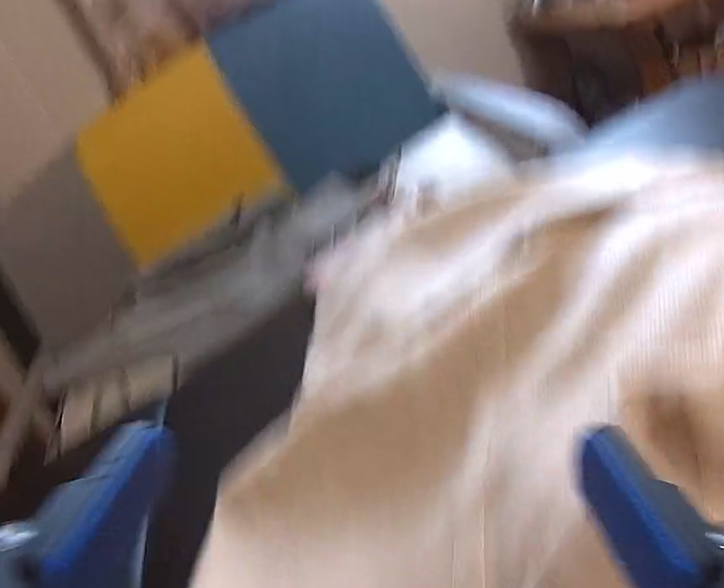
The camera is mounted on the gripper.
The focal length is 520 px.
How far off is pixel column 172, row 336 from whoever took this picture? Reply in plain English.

Roughly 92 cm from the viewpoint.

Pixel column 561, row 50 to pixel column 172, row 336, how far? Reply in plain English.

126 cm or so.

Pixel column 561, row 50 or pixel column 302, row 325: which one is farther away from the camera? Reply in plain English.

Pixel column 561, row 50, I'd say.

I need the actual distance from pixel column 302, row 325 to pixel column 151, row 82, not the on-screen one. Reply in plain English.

They're about 75 cm apart.

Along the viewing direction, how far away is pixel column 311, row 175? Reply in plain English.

Around 106 cm.

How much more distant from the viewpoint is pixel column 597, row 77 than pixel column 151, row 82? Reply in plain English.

Estimated 21 cm.

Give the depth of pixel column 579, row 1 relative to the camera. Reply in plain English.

It's 104 cm away.

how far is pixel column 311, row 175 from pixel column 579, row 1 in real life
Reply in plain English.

Straight line: 79 cm.

